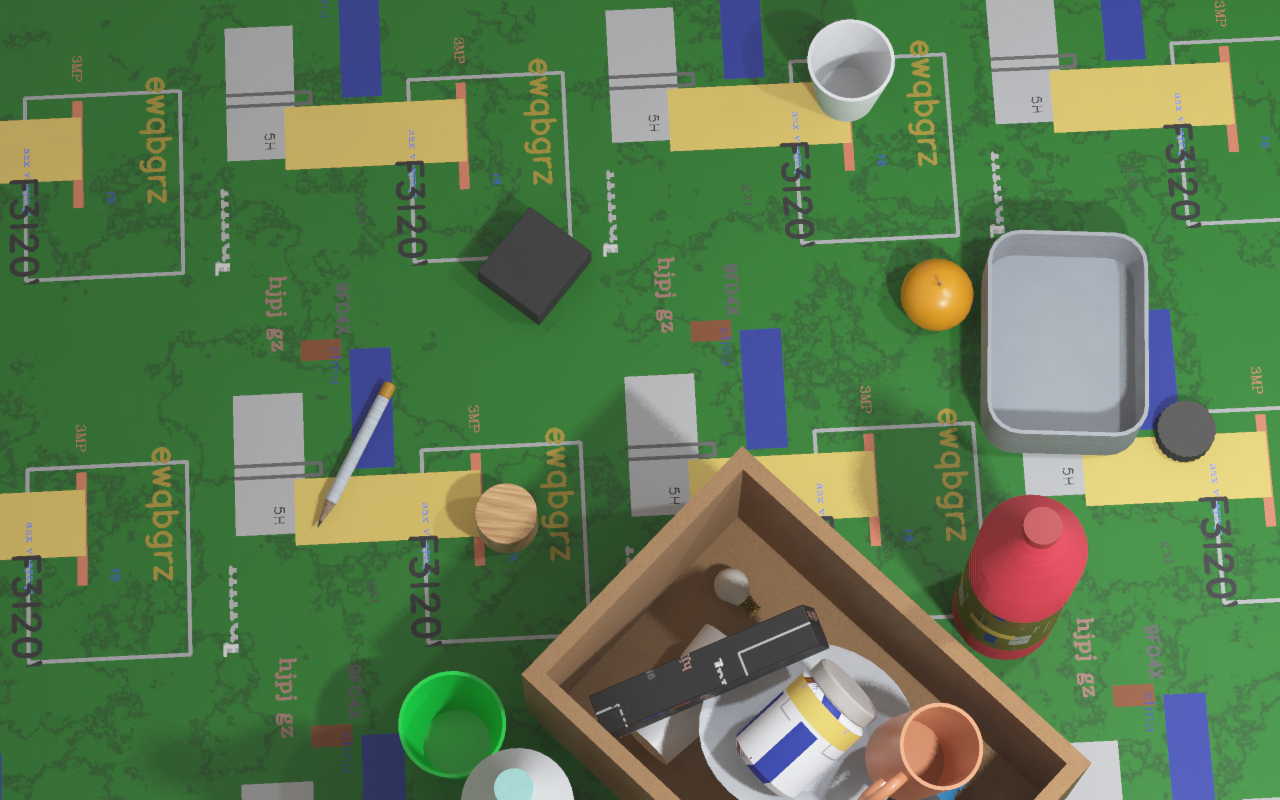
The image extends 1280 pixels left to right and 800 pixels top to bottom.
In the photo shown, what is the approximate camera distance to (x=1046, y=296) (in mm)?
3169

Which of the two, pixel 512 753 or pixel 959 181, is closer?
pixel 512 753

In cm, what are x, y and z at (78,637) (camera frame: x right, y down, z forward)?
(-47.8, 20.2, 309.3)

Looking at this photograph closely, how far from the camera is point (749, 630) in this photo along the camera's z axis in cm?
293.5

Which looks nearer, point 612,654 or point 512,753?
point 512,753

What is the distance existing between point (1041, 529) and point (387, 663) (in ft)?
2.004

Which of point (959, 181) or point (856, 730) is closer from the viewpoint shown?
point (856, 730)

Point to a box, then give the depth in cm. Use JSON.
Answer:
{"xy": [710, 671], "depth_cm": 293.8}

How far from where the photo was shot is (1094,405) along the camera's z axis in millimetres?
3143

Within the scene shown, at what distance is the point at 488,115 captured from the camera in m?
3.216

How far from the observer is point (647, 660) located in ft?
10.119

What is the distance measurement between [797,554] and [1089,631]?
263 mm

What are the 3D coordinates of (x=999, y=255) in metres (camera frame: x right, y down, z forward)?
(0.313, -0.126, 3.166)

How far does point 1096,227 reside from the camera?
125.56 inches

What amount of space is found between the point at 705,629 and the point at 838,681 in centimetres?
18.9

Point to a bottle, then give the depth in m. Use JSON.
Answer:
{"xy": [1019, 576], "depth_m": 2.844}

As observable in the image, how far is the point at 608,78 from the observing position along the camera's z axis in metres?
3.226

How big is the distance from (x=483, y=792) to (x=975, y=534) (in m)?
0.556

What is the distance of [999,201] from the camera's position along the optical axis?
3.195 metres
